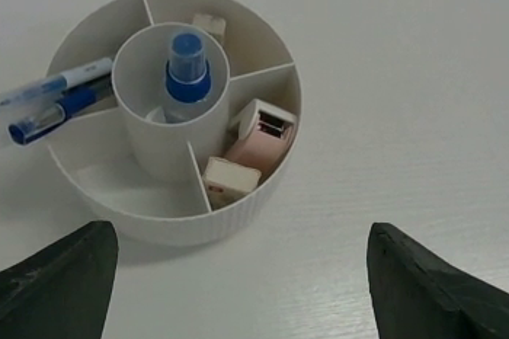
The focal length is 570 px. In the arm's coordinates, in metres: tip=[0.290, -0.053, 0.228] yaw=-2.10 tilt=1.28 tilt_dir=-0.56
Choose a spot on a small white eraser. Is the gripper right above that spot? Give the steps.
Small white eraser: at (230, 181)
Spot straight below the gripper: (224, 336)
Gap right in the image ≈ 0.000 m
Gap up in the image ≈ 0.074 m
Image right, in the arm's axes = (cos(yaw), sin(yaw)) = (cos(-2.10), sin(-2.10)) = (-0.505, -0.863)
Image up, in the arm's axes = (-sin(yaw), cos(yaw)) = (0.863, -0.505)
Move = gap right × image right + gap up × image up = 0.000 × (-0.505, -0.863) + 0.074 × (0.863, -0.505) = (0.064, -0.037) m
Target = tip + move = (0.290, -0.053) + (0.064, -0.037) = (0.354, -0.090) m
Distance to move = √(0.064² + (-0.037)²) = 0.074 m
Lined up (within 0.02 m)? 0.074 ≥ 0.02, so no
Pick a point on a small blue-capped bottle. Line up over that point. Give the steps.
Small blue-capped bottle: at (188, 83)
Spot straight below the gripper: (224, 336)
Gap right in the image ≈ -0.022 m
Gap up in the image ≈ 0.105 m
Image right, in the arm's axes = (cos(yaw), sin(yaw)) = (cos(-2.10), sin(-2.10)) = (-0.505, -0.863)
Image up, in the arm's axes = (-sin(yaw), cos(yaw)) = (0.863, -0.505)
Move = gap right × image right + gap up × image up = -0.022 × (-0.505, -0.863) + 0.105 × (0.863, -0.505) = (0.102, -0.034) m
Target = tip + move = (0.290, -0.053) + (0.102, -0.034) = (0.392, -0.087) m
Distance to move = √(0.102² + (-0.034)²) = 0.108 m
Lined up already (within 0.02 m)? 0.108 ≥ 0.02, so no
